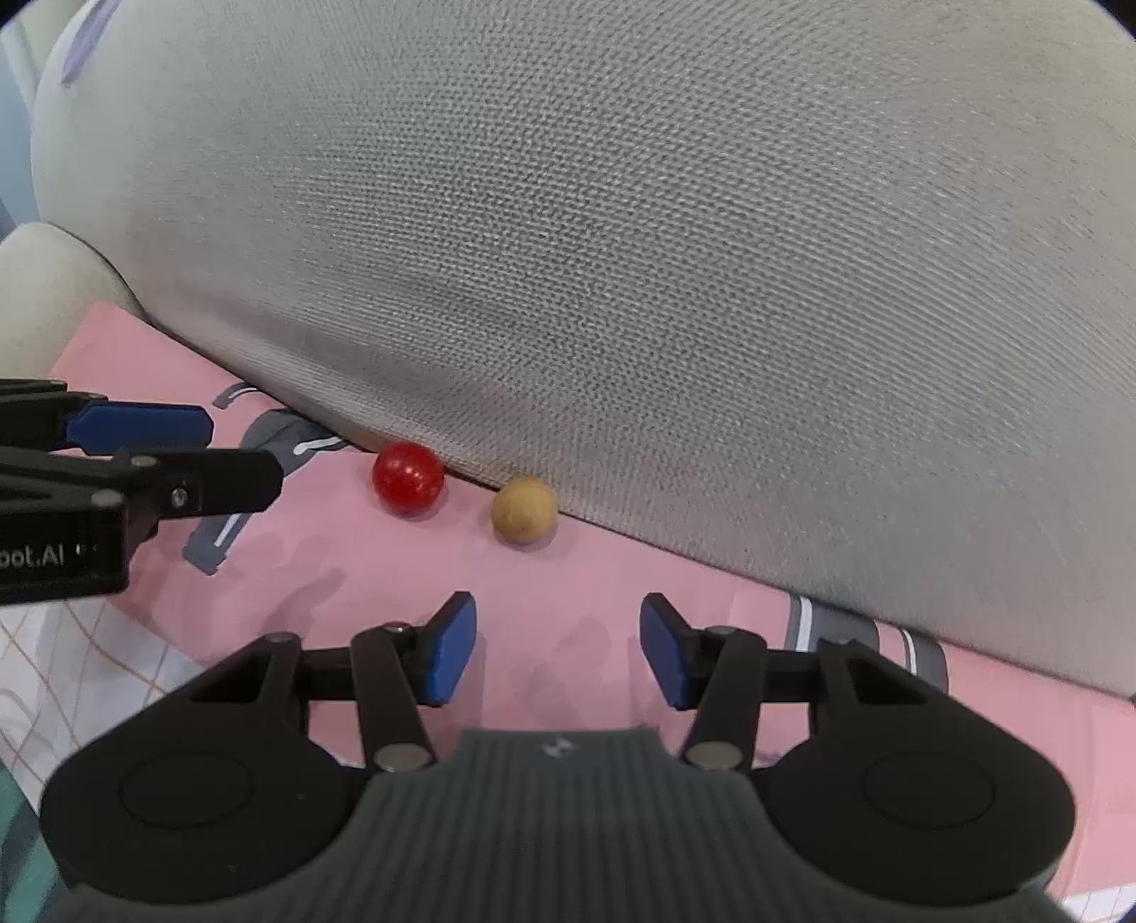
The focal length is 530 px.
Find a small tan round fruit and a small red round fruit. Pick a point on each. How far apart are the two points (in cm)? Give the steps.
Small tan round fruit: pixel (524, 510), depth ≈ 19.4 cm
Small red round fruit: pixel (407, 476), depth ≈ 19.8 cm
Difference in the image plane ≈ 4.7 cm
Depth difference = 19.8 - 19.4 = 0.4 cm
Distance = sqrt(difference in the image plane^2 + depth difference^2) = sqrt(4.7^2 + 0.4^2) = 4.7 cm
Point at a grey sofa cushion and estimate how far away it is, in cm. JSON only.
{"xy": [675, 249], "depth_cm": 13.0}
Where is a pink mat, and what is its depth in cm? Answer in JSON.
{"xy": [611, 590], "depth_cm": 19.8}
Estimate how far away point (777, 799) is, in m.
0.05
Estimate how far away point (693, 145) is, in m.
0.11
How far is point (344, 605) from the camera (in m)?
0.18
